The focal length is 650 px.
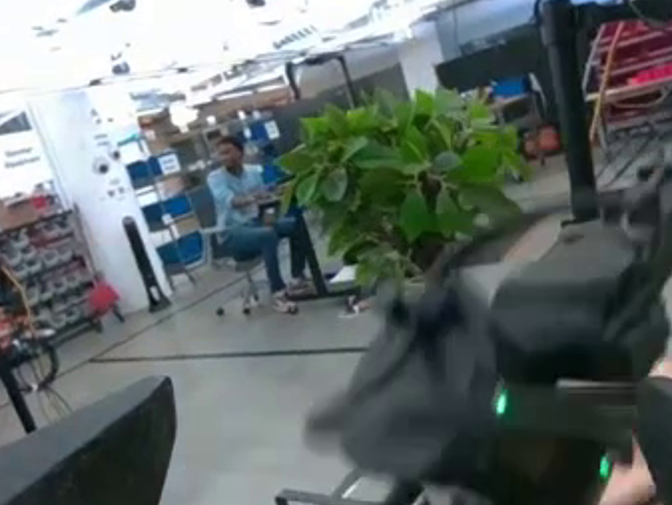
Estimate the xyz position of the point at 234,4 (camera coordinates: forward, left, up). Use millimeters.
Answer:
(5907, 905, 2199)

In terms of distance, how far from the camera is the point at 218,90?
6.113 meters

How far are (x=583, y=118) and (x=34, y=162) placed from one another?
214.66 inches

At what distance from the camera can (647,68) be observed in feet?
15.782

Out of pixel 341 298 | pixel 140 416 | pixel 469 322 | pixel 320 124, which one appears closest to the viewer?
pixel 140 416

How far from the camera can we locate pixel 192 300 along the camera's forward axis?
670.2 cm

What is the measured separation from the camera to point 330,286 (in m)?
5.719

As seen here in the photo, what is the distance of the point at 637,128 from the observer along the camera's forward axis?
4.909 m

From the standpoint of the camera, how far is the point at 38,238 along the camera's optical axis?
5.747m

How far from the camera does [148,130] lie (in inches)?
240.83

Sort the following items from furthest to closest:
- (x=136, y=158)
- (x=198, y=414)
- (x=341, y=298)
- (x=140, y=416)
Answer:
(x=136, y=158) > (x=341, y=298) > (x=198, y=414) > (x=140, y=416)

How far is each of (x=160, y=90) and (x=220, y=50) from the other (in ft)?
2.175

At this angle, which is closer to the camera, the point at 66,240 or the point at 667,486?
the point at 667,486

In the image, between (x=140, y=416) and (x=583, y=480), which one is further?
(x=583, y=480)

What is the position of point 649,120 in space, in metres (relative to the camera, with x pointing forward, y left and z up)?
(4.860, -2.362, 0.990)

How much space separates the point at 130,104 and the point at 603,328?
20.470 feet

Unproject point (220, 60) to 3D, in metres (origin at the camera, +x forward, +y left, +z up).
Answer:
(6.046, 1.057, 1.746)

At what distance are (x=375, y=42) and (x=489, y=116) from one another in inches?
222.35

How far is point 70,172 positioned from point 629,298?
6.254 m

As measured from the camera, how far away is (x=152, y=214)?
6.207m

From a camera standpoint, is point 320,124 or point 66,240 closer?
point 320,124

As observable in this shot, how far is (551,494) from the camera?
0.249m

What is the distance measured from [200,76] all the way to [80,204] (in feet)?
5.283
